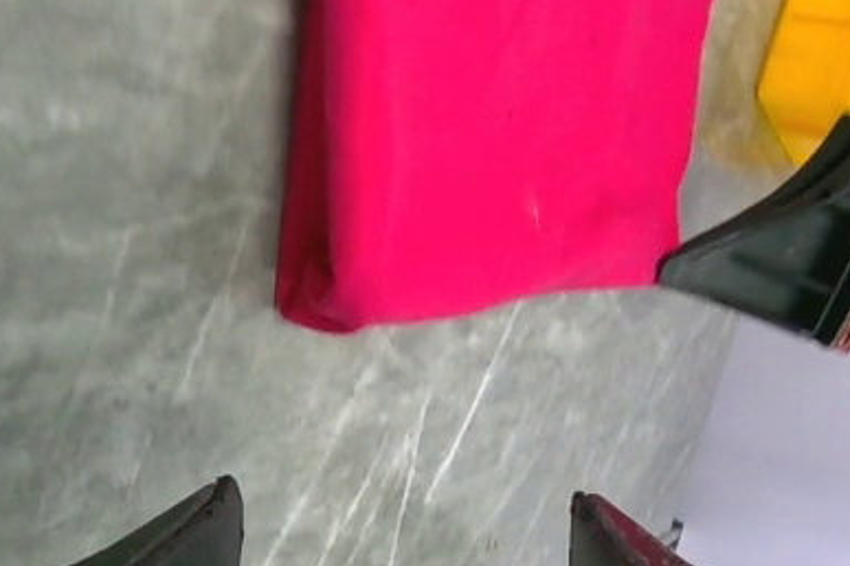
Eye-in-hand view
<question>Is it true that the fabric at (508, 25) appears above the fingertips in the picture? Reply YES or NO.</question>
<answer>YES.</answer>
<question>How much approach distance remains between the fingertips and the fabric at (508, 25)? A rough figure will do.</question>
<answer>0.16 meters.</answer>
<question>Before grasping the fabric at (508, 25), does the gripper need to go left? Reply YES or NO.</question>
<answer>NO</answer>
